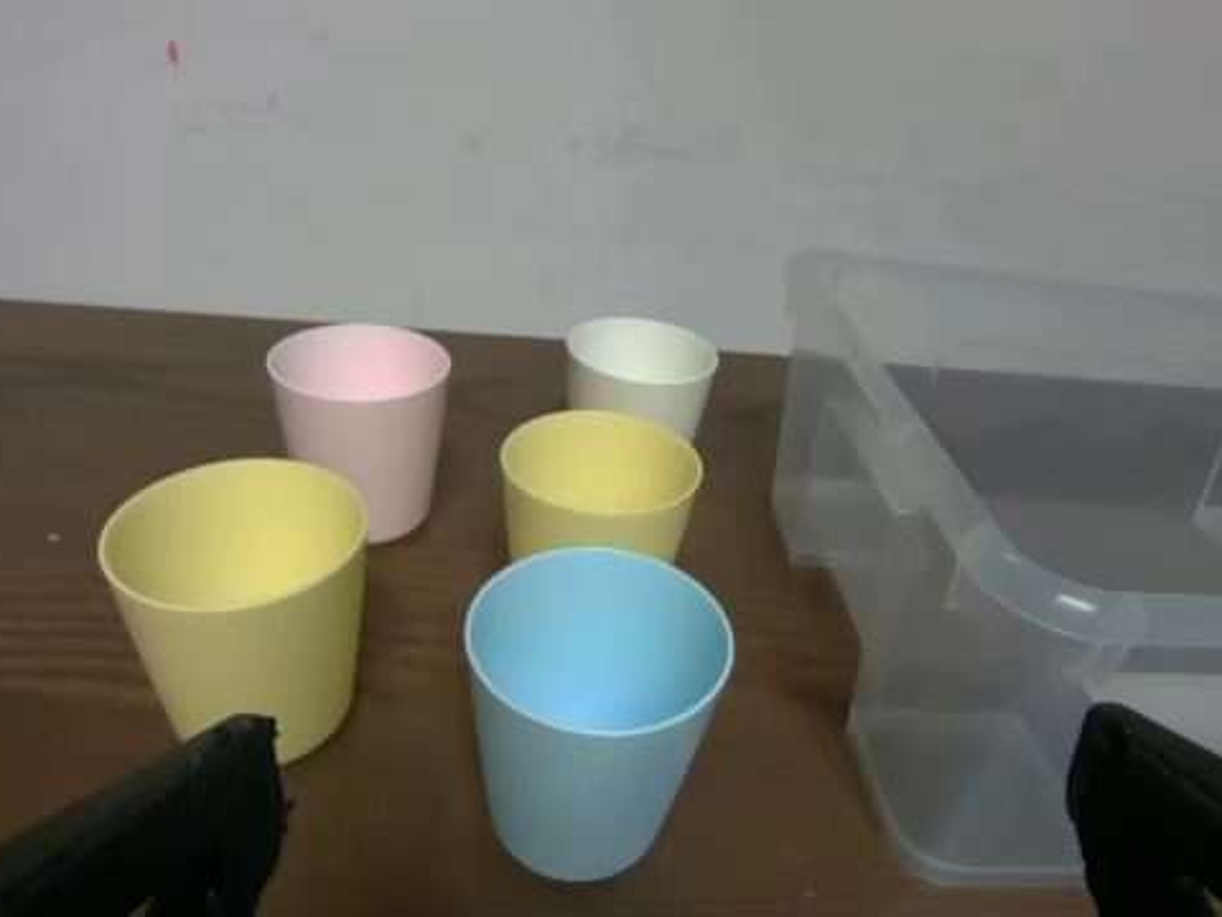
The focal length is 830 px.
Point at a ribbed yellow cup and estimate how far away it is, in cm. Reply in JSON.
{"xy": [232, 546], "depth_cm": 29.1}
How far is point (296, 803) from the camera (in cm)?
26.6
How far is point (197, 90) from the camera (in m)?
0.498
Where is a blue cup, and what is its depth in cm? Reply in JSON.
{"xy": [599, 635], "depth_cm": 27.6}
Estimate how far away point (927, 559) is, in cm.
23.2
